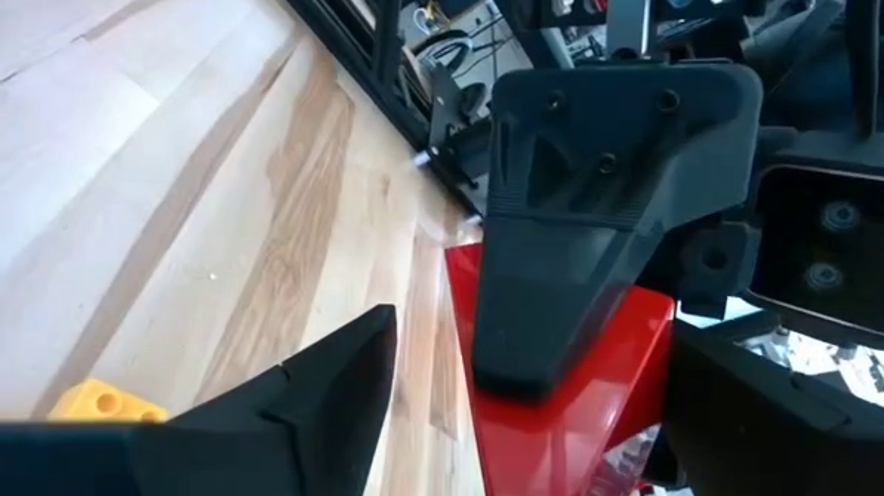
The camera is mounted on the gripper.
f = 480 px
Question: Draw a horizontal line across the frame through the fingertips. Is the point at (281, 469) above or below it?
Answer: below

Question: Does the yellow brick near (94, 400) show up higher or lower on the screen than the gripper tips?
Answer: lower

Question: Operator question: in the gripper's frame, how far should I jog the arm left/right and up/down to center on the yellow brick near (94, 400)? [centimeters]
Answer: left 14.5 cm, down 5.5 cm

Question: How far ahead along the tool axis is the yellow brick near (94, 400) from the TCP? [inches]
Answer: 1.7 in

